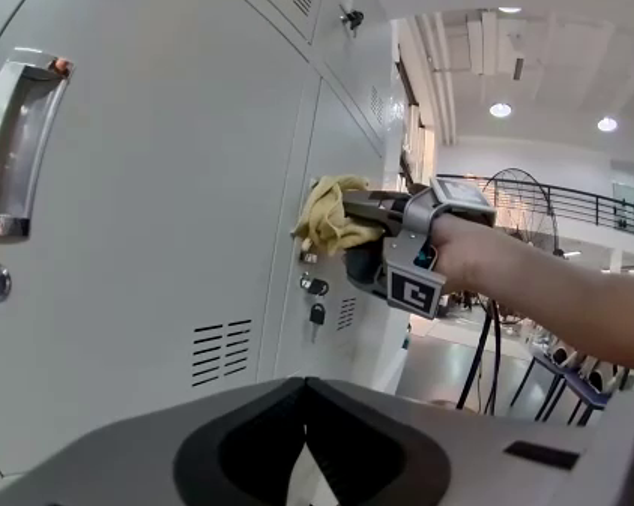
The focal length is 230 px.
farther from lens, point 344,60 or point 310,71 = point 344,60
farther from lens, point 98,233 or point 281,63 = point 281,63
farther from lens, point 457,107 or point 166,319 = point 457,107
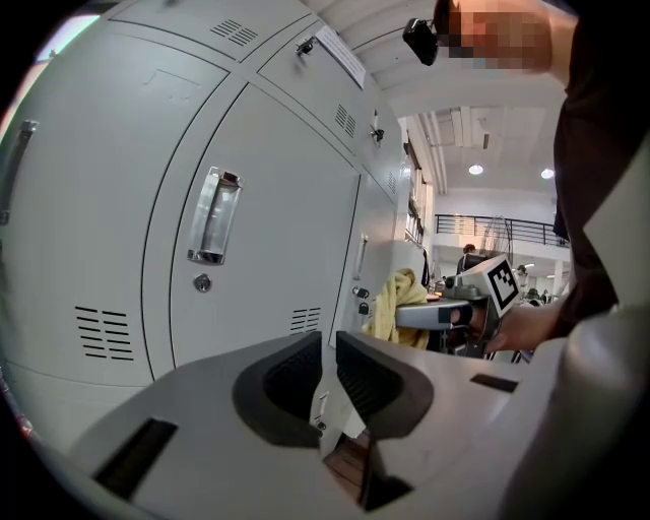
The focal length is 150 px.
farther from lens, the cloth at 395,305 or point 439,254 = point 439,254
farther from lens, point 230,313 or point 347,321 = point 347,321
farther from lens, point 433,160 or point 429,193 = point 429,193
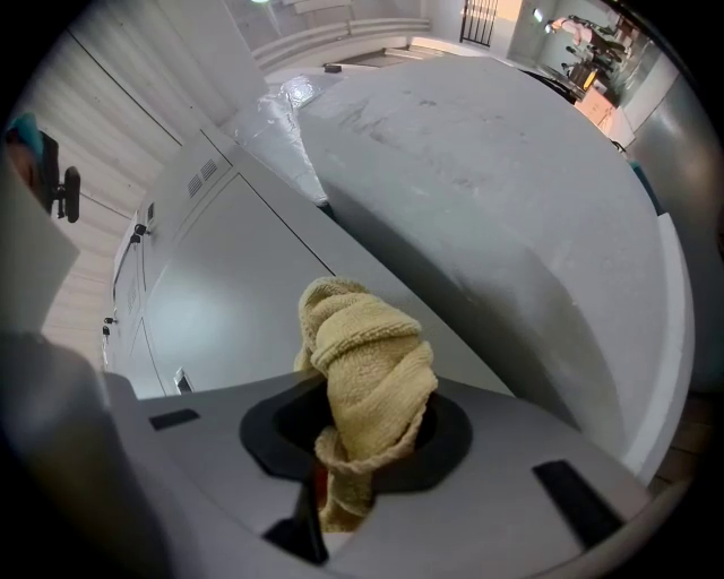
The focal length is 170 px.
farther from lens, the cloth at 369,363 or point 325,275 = point 325,275
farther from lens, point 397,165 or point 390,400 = point 397,165
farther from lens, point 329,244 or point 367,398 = point 329,244
